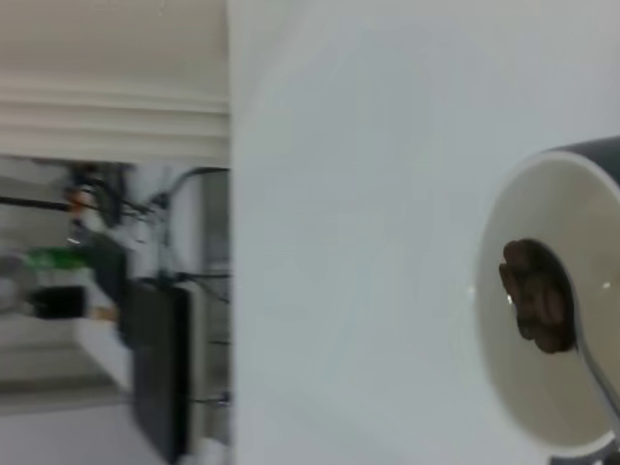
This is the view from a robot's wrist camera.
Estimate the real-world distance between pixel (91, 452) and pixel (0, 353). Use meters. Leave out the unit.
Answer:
0.44
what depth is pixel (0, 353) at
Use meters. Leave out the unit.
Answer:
2.89
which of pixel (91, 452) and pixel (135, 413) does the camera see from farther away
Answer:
pixel (91, 452)
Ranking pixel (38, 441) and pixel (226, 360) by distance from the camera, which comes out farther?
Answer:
pixel (38, 441)
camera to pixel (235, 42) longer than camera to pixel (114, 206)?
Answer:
Nope.
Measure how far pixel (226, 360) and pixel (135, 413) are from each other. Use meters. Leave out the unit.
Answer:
0.31
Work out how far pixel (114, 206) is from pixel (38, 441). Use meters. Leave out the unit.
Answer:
1.28
